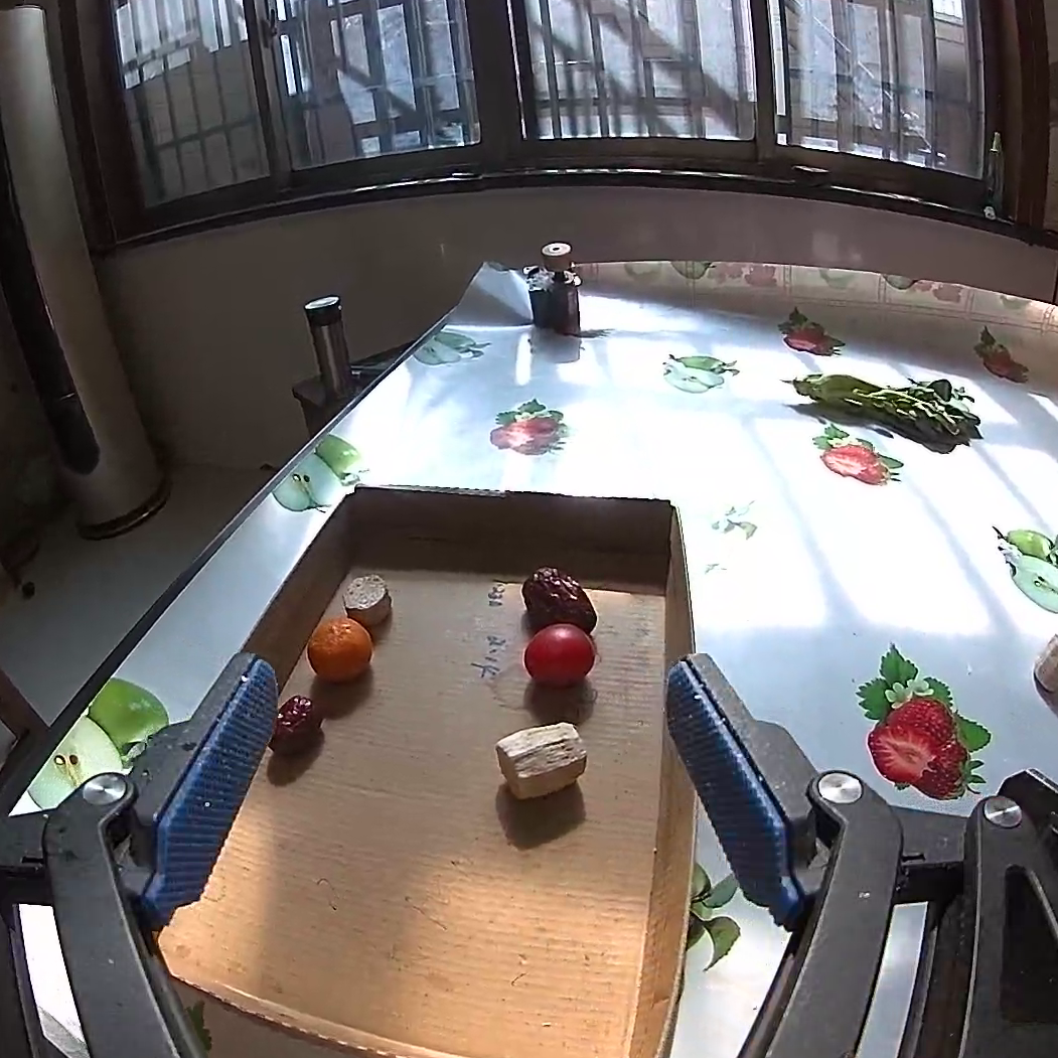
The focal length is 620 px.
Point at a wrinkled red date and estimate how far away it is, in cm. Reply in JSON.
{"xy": [556, 599], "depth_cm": 30.7}
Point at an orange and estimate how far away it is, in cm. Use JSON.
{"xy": [337, 649], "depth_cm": 29.3}
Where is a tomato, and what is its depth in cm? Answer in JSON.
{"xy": [562, 653], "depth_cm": 27.5}
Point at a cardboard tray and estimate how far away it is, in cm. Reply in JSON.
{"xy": [388, 908], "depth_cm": 20.2}
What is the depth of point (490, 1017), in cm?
16.1
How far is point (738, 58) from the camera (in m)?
1.048
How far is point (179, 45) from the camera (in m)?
1.335
